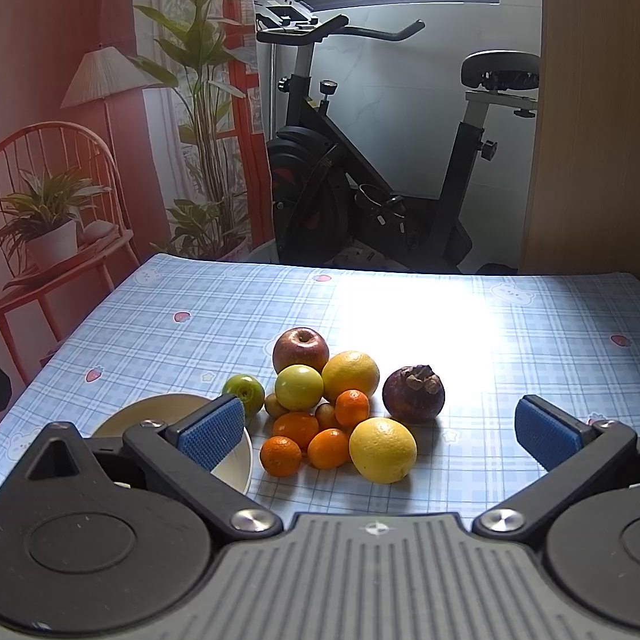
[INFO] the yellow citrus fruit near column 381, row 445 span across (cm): 5.7
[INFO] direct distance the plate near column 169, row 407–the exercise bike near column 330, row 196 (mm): 1036
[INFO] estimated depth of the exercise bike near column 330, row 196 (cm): 135.3
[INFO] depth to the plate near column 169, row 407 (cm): 41.6
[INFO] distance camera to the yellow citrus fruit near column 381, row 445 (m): 0.340
